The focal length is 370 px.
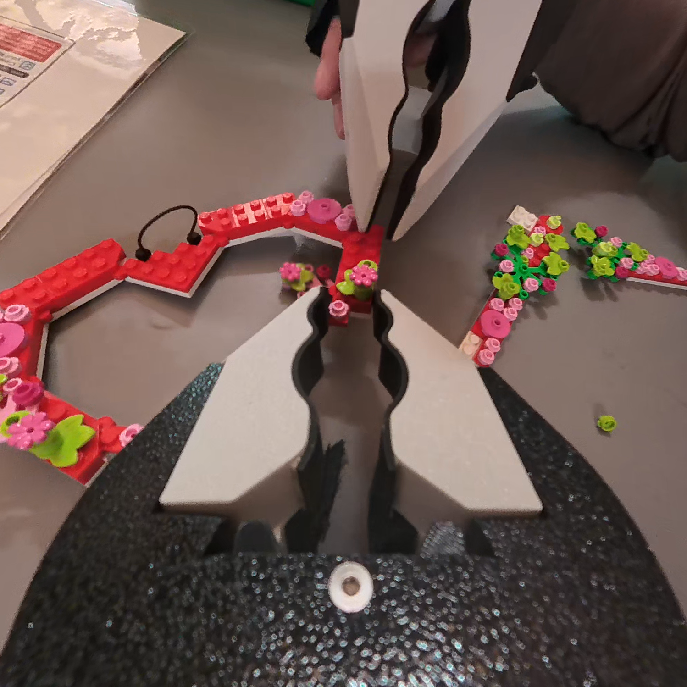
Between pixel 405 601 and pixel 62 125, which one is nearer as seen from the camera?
pixel 405 601

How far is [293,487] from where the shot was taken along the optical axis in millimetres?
71

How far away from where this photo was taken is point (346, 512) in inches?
5.66

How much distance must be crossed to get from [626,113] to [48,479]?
418 millimetres

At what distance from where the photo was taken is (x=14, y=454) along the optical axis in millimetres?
130

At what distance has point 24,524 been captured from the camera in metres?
0.122

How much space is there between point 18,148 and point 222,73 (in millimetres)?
135

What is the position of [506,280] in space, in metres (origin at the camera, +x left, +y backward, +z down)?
(-0.087, -0.195, -0.034)

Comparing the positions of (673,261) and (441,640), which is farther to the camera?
(673,261)

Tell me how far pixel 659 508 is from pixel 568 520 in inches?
6.22

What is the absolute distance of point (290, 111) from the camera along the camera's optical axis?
24.4cm

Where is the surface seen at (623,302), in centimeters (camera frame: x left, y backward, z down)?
(-17.3, -22.6, -2.6)

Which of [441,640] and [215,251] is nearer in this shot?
[441,640]

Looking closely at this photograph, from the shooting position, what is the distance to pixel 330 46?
14.9cm

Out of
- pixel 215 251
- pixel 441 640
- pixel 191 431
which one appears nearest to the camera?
pixel 441 640

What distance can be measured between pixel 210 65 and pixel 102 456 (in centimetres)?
26.1

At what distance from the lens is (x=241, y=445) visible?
0.245ft

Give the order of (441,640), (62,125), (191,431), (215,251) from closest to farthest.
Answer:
(441,640) → (191,431) → (215,251) → (62,125)

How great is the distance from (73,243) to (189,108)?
118 mm

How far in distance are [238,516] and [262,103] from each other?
0.263 meters

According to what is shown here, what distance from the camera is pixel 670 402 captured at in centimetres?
19.9

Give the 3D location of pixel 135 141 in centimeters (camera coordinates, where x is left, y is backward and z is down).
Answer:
(11.7, -20.4, -11.4)

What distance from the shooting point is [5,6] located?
0.229 meters
